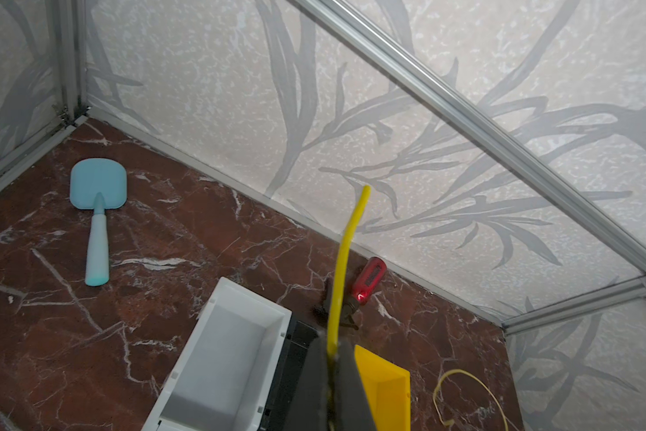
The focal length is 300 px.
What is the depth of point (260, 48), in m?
0.454
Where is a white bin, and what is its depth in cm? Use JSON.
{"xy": [212, 399], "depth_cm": 41.5}
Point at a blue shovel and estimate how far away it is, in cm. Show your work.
Pixel: (98, 175)
Edges: (98, 158), (98, 285)
Size in the image = 285 - 158 = 127 px
Physical size ≈ 20.0 cm
Distance from the camera = focal length · physical size / size in the image = 300 · 20.0 / 127 = 47.2 cm
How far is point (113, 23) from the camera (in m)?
0.456
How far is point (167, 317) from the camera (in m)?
0.440
